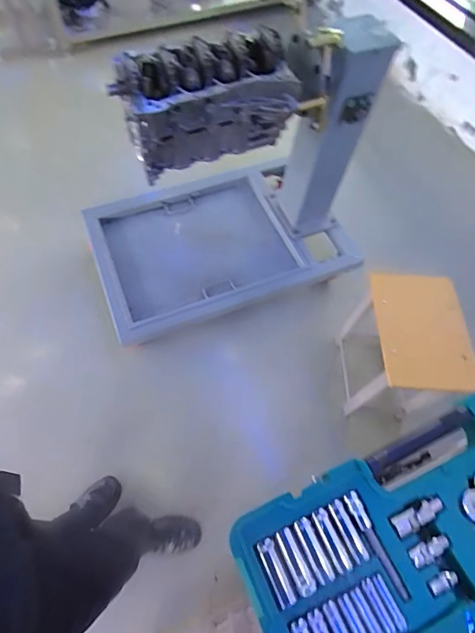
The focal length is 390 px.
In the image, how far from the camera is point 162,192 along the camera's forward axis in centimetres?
152.0

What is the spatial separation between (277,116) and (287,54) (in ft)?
0.448

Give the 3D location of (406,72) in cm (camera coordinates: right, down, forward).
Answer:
(90.8, -132.9, 210.6)

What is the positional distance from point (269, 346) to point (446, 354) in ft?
1.924

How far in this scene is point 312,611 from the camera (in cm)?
44.4

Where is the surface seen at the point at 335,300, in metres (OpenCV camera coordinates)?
(0.354, -0.064, 1.448)

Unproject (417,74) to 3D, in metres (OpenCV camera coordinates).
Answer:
(0.952, -1.295, 2.072)

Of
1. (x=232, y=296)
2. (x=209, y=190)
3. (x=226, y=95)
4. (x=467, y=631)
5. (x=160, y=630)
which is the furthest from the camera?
(x=209, y=190)

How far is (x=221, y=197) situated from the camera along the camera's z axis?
61.71 inches

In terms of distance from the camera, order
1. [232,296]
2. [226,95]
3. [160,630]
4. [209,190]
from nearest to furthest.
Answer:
[226,95] → [160,630] → [232,296] → [209,190]

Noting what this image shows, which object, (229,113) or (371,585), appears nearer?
(371,585)

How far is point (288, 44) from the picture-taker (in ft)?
3.084

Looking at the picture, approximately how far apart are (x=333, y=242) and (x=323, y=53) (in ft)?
2.335

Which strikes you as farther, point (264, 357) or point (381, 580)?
point (264, 357)

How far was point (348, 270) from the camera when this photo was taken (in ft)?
4.846

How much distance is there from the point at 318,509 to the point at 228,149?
35.77 inches

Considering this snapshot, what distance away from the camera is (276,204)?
5.075 ft

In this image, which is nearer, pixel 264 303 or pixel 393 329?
pixel 393 329

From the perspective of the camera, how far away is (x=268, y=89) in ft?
2.971

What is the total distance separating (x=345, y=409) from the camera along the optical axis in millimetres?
1289

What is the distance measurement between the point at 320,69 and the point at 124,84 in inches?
18.06

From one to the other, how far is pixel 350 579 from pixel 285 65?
100.4 centimetres

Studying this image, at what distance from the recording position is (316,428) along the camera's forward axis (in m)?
1.413
